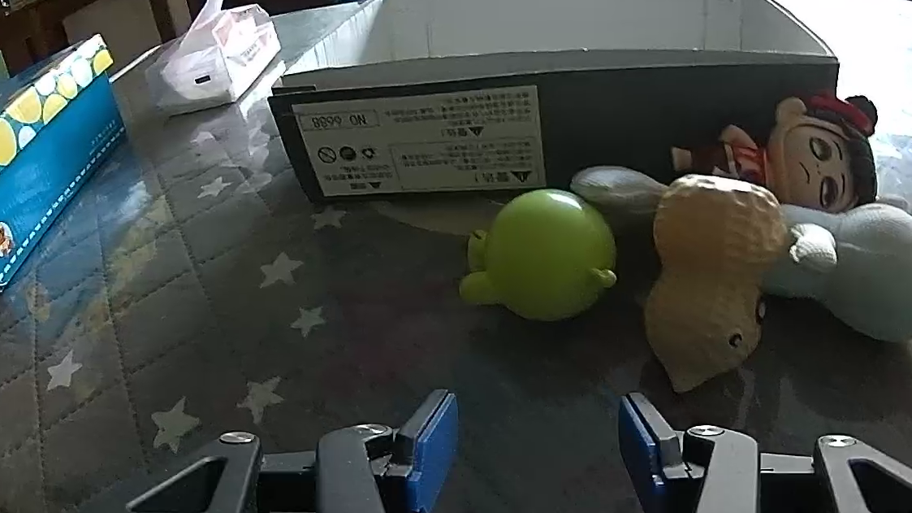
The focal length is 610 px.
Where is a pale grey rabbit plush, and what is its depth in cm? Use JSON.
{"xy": [885, 270], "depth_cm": 18.6}
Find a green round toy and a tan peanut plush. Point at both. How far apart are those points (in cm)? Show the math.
Green round toy: at (548, 266), depth ≈ 20.6 cm
Tan peanut plush: at (715, 266), depth ≈ 18.6 cm
Gap across the image ≈ 5.3 cm
Depth gap = 20.6 − 18.6 = 2.0 cm
Distance = √(gap across the image² + depth gap²) = √(5.3² + 2.0²) = 5.7 cm
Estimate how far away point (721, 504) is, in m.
0.080
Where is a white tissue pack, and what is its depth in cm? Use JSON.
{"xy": [211, 54], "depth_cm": 42.5}
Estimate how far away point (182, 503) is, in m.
0.076
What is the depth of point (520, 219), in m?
0.211
